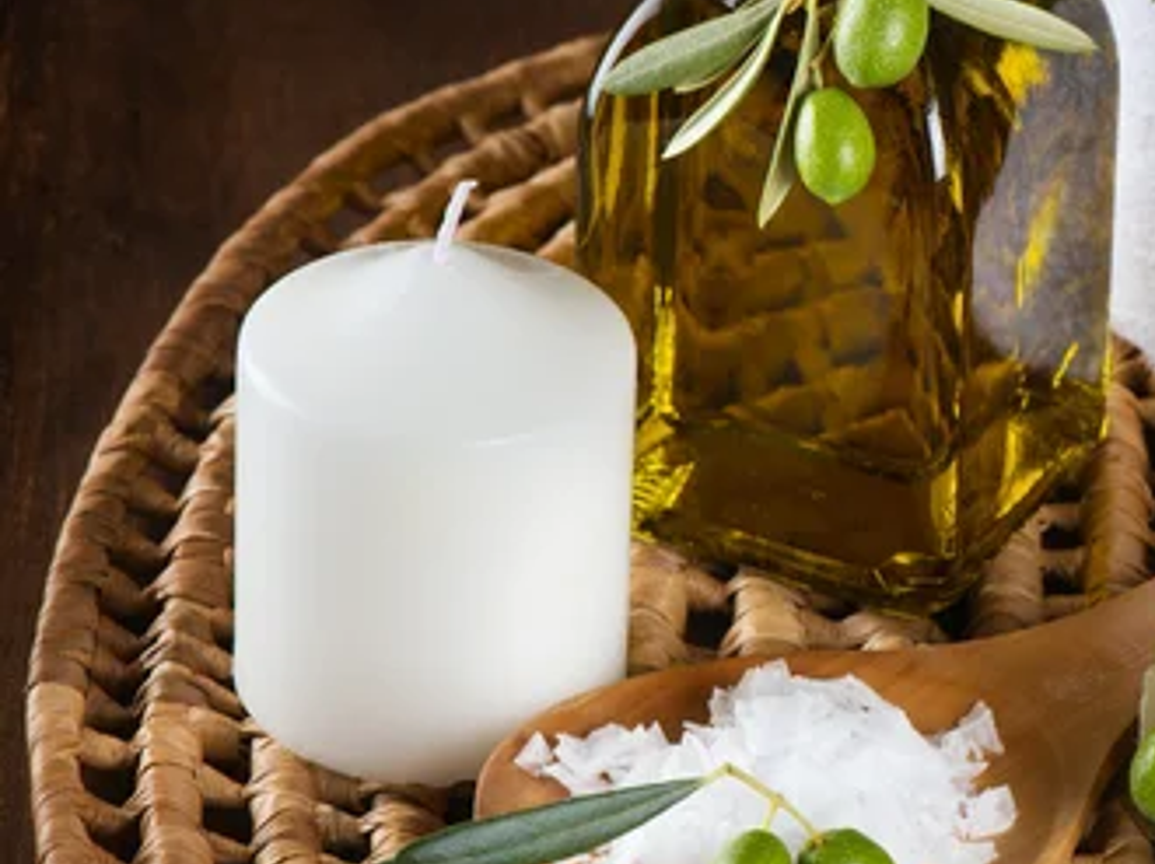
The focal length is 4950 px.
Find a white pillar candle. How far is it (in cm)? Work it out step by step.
Location: (425, 501)
Edges: (390, 774), (460, 194)
Apparent size = sqrt((460 - 390)**2 + (774 - 194)**2) = 584 px
Real size ~ 9.2 cm
Distance = focal length * real size / apparent size = 4950 * 9.2 / 584 = 78.0 cm
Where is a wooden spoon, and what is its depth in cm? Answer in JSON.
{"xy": [1097, 673], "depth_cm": 81.9}
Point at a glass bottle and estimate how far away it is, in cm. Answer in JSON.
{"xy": [894, 281], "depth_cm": 81.8}
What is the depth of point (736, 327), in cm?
83.5
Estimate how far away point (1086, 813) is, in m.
0.793
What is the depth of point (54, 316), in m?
0.978
